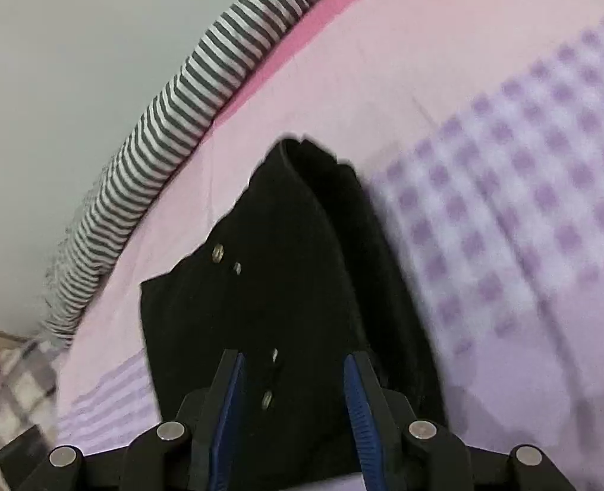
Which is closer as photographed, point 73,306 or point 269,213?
point 269,213

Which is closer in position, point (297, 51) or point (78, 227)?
point (297, 51)

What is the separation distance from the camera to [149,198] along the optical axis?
560mm

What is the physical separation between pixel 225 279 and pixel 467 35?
0.909 ft

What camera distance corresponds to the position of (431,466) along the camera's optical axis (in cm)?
6.3

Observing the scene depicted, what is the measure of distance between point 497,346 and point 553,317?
0.03 metres

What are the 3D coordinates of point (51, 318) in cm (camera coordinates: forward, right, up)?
(66.3, -55.6, -15.6)

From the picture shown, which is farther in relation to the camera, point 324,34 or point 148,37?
point 148,37

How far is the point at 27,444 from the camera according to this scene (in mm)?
170

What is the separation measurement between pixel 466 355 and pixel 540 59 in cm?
20.7

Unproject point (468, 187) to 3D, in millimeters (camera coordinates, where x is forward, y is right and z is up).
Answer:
(209, 103, 37)

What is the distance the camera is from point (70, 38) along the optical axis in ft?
1.49

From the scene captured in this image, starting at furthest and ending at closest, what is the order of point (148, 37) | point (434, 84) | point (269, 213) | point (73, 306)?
point (73, 306) > point (148, 37) > point (434, 84) > point (269, 213)

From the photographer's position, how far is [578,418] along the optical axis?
0.12m

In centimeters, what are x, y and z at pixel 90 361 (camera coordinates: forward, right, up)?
(58.3, -39.9, -21.6)

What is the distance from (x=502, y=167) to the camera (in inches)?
7.73

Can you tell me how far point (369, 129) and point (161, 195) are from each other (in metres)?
0.39

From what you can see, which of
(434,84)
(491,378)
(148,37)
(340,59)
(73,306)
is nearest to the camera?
(491,378)

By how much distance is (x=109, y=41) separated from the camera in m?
0.49

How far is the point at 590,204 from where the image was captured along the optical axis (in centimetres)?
15.1

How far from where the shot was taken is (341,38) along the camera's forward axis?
364mm

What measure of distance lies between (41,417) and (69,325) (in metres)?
0.29

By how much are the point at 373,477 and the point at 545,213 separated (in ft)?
0.55
